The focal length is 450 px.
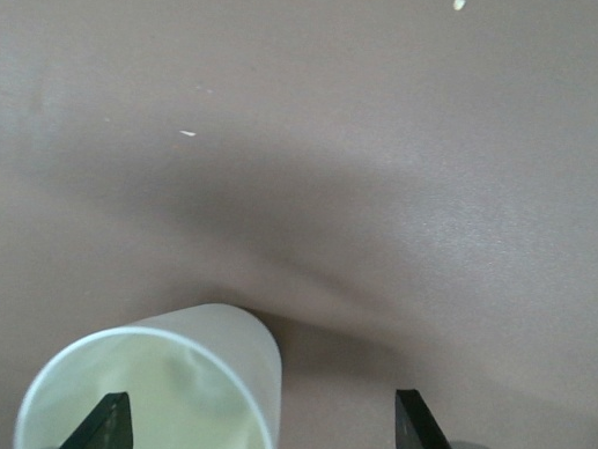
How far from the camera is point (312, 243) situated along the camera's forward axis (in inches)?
7.69

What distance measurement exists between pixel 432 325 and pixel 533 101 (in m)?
0.102

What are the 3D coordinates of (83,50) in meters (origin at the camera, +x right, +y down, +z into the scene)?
(-0.099, -0.080, 0.204)

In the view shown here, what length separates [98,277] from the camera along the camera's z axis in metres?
0.206

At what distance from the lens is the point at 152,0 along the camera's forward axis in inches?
7.87

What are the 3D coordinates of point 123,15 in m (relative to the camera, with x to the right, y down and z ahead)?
(-0.079, -0.094, 0.201)

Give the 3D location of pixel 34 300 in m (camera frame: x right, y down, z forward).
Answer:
(-0.126, 0.036, 0.210)

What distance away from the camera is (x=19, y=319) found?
0.692 ft

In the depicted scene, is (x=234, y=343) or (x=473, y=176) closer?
(x=234, y=343)

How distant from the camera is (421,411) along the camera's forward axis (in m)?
0.129

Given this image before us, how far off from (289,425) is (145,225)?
11.2cm

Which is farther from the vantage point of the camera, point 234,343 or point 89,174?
point 89,174

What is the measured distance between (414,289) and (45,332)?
17.3 centimetres

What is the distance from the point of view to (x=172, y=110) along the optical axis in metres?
0.200

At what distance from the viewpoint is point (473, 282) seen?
0.619ft

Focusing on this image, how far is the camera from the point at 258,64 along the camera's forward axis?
0.196 meters

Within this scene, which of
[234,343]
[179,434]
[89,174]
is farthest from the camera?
[89,174]

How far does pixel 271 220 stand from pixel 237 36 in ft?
0.268

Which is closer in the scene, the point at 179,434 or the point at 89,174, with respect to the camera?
the point at 179,434

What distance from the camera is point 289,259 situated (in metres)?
0.197

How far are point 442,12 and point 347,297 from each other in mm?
126

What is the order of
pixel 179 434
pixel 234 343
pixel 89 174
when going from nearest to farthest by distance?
pixel 234 343, pixel 179 434, pixel 89 174

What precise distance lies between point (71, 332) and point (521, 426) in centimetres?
20.6
